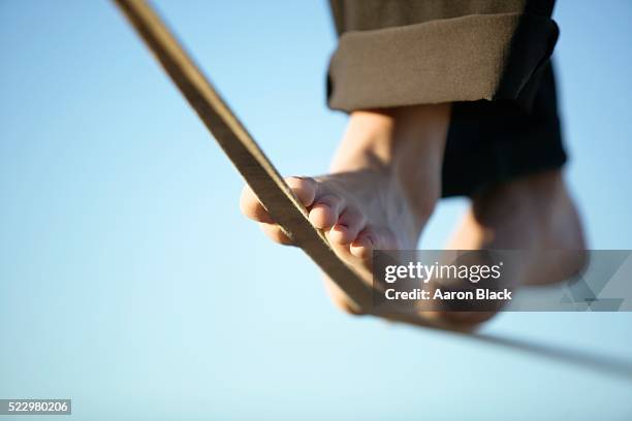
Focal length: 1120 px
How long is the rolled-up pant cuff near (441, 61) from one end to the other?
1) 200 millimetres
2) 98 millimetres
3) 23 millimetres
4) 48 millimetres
1
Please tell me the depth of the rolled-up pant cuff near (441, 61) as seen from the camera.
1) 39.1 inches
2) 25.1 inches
1
